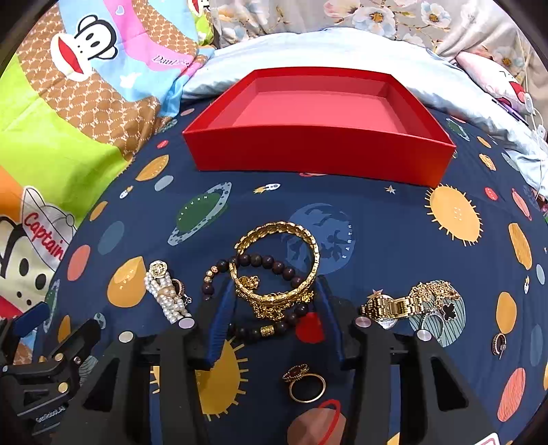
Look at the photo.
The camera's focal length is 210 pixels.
closer one? the small dark earring at (178, 285) / the gold watch at (390, 306)
The gold watch
Can you tell how much farther the camera is from the open red box at (318, 150) than from the black clover pendant at (449, 309)? Roughly is fine.
60 millimeters
How far does the camera sit from pixel (99, 292)? Roughly is fine.
137 millimeters
Depth reading at pixel (255, 331)? Roughly is fine.
112 millimeters
